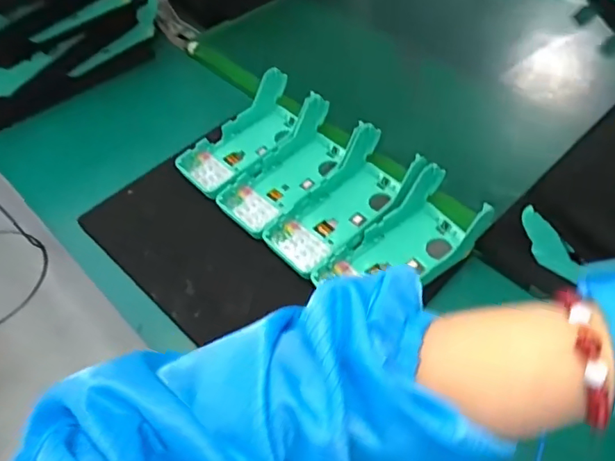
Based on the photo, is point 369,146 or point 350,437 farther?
point 369,146

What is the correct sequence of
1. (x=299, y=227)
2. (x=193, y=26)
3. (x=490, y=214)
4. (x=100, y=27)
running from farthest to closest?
(x=193, y=26), (x=100, y=27), (x=299, y=227), (x=490, y=214)

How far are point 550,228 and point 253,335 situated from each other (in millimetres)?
299

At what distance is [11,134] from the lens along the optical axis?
2.237 feet

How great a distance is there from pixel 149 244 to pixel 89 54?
1.068 ft

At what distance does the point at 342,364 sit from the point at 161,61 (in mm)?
708

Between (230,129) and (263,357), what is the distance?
1.464 ft

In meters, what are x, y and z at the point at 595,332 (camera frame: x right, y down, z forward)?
(0.114, 0.040, 0.197)

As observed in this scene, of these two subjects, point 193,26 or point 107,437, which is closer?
point 107,437

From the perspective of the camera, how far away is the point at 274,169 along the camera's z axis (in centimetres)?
59.9

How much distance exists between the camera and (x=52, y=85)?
0.744 meters

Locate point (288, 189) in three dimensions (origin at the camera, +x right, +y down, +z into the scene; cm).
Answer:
(-2.1, -4.6, 58.2)

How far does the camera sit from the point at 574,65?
694 millimetres

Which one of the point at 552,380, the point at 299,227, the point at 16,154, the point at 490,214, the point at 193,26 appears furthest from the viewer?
the point at 193,26

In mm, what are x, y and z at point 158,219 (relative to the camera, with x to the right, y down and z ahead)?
(-168, -13, 608)

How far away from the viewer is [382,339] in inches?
8.59

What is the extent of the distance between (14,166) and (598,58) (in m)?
0.761

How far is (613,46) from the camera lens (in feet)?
2.268

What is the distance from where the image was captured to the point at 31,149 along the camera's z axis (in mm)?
676

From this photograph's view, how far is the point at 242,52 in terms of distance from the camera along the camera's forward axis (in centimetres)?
82.0

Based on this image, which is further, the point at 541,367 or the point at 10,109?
the point at 10,109

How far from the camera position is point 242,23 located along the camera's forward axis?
83.0cm

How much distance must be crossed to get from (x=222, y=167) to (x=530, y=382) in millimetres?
465
